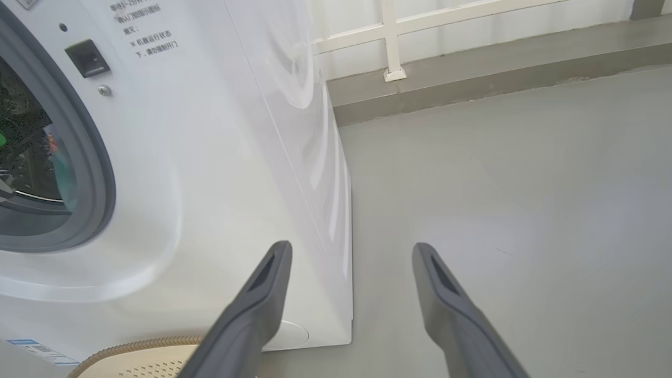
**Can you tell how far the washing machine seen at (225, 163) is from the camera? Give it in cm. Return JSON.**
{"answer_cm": 23.4}

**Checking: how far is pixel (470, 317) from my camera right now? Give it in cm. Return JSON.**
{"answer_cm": 6.8}

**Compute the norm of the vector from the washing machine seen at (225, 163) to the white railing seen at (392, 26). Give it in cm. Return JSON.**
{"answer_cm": 79.5}

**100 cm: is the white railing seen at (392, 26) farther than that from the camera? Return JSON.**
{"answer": false}

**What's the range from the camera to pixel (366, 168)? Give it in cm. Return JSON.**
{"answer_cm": 78.1}

